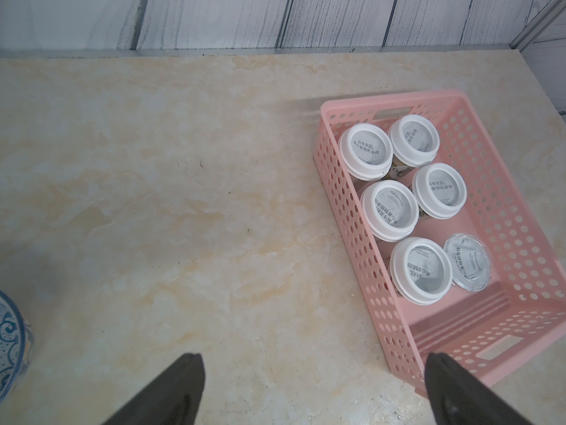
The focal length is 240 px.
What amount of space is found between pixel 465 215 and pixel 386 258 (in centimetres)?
18.6

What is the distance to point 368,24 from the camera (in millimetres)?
457

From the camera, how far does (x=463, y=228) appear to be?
1.167 ft

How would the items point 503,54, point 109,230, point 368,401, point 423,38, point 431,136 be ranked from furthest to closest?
point 503,54, point 423,38, point 431,136, point 109,230, point 368,401

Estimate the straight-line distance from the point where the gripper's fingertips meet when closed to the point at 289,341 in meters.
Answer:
0.199

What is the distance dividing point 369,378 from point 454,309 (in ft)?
0.513

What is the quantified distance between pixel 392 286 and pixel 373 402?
14.1 cm

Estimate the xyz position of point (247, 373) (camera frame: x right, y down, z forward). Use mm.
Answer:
(-37, 163, 256)

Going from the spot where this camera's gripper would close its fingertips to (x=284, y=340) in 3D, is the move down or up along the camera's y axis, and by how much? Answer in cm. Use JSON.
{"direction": "down", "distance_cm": 8.5}

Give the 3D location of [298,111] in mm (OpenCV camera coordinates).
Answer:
(27, -152, 390)

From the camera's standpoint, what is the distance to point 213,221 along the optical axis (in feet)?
1.010

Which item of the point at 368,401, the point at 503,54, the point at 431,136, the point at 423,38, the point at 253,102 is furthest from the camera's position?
the point at 503,54

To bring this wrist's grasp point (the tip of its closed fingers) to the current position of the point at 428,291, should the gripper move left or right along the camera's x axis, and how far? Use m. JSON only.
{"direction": "right", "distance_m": 0.150}

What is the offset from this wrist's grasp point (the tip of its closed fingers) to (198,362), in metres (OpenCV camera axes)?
(-0.041, 0.000, 0.000)

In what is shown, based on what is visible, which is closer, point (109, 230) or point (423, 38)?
point (109, 230)

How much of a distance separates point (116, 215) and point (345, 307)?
11.48 inches

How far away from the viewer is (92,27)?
0.362m

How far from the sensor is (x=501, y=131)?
459 millimetres

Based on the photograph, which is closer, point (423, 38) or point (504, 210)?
point (504, 210)

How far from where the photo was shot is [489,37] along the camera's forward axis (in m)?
0.554

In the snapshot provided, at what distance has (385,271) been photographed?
23.4 centimetres

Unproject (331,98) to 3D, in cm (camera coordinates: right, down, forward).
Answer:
(8.7, -18.2, 41.1)

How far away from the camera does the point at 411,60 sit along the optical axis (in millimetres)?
486

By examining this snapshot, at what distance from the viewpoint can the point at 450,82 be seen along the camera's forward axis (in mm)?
485

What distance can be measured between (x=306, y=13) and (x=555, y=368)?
0.652 meters

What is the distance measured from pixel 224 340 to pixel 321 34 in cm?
49.7

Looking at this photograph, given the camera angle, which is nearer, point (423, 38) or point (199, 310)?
point (199, 310)
